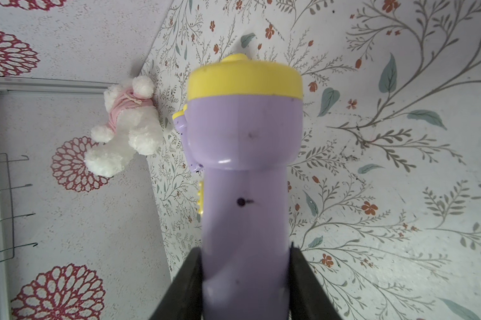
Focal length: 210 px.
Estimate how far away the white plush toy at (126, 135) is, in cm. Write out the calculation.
True span ≈ 23.8 cm
Edges: (117, 173), (142, 75)
Apparent span = √((142 - 117)² + (173 - 75)²) = 101 px
Depth = focal length × true span / apparent span = 210 × 23.8 / 101 = 49.5 cm
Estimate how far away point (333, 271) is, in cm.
25.9
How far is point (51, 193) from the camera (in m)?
0.609
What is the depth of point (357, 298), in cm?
24.0
